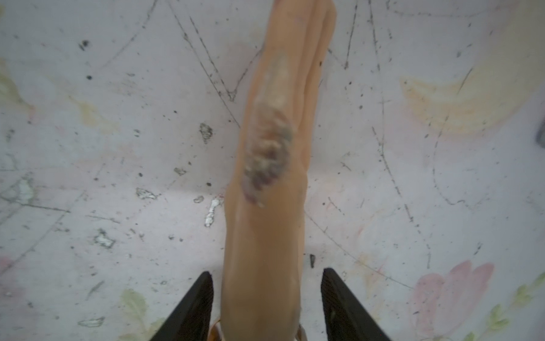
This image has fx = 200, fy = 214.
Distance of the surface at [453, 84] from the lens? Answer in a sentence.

The camera sees the surface at [453, 84] at a depth of 14.8 cm.

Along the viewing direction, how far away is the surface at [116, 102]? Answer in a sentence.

The surface at [116, 102] appears at a camera distance of 10.2 cm.

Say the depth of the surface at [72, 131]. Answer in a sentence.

The surface at [72, 131] sits 10.1 cm from the camera.

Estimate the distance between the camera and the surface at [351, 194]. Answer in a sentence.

The surface at [351, 194] is at a depth of 15.5 cm.

